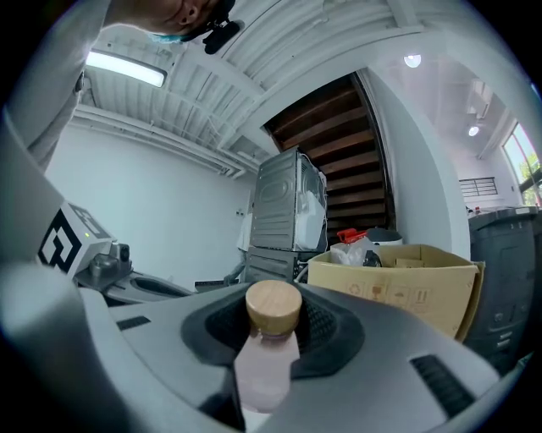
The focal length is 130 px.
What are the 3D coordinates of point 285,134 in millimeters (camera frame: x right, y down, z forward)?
(189, -1216, 1625)

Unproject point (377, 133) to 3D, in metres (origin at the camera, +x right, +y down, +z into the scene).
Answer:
(1.172, -0.974, 1.030)

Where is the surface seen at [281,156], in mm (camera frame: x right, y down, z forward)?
(80, -572, 1070)

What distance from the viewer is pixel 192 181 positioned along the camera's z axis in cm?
212.3

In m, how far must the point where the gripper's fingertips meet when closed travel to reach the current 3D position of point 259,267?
0.945

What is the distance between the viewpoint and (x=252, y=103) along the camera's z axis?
3.960 ft

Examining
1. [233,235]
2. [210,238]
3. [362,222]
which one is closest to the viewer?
[362,222]

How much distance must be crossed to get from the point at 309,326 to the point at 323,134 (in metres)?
1.820

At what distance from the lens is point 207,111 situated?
55.30 inches

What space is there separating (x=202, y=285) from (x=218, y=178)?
2151 mm

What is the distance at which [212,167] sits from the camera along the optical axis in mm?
2305

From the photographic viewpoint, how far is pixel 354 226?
6.749 feet

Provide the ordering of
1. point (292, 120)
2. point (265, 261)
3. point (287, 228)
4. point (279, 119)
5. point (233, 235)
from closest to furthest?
1. point (287, 228)
2. point (265, 261)
3. point (292, 120)
4. point (279, 119)
5. point (233, 235)

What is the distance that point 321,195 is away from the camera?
114.7 cm

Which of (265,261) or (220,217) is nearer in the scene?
(265,261)

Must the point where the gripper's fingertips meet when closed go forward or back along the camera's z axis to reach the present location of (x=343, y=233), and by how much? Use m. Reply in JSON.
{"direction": "forward", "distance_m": 0.561}

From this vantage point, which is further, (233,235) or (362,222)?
(233,235)

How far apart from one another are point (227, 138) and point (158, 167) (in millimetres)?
1329

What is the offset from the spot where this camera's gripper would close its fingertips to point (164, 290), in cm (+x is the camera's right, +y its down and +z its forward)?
(-12.8, 3.6, 1.4)

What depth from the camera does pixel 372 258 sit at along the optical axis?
456 millimetres

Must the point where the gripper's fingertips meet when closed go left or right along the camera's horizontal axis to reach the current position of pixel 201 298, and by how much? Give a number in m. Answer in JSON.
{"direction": "left", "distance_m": 0.033}

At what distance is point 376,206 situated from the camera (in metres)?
1.681

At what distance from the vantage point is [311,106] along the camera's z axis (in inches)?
46.43

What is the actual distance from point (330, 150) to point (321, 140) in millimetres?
194

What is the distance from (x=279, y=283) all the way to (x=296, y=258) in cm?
75.0

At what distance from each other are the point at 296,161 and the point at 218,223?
2.018 metres
